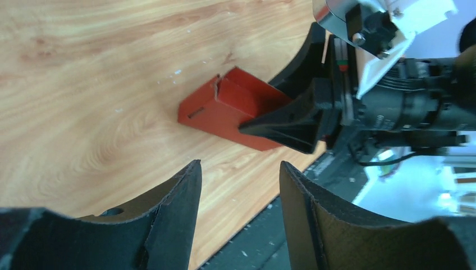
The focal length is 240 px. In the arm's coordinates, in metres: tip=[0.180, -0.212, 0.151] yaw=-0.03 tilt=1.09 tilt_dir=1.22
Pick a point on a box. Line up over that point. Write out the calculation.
Box: at (224, 109)
Going straight down, the gripper lands at: (172, 164)
Gap right in the image ≈ 0.024 m
Gap up in the image ≈ 0.051 m
Image right, in the arm's axes = (cos(yaw), sin(yaw)) = (cos(-0.03), sin(-0.03)) = (1.000, -0.030)
Image up, in the arm's axes = (-sin(yaw), cos(yaw)) = (0.030, 1.000)
Move = gap right × image right + gap up × image up = 0.024 × (1.000, -0.030) + 0.051 × (0.030, 1.000) = (0.026, 0.050) m
New position = tip + move = (0.180, -0.212) + (0.026, 0.050) = (0.206, -0.162) m
Length of the move = √(0.026² + 0.050²) = 0.056 m
Lined up already (within 0.02 m)? 0.056 ≥ 0.02, so no
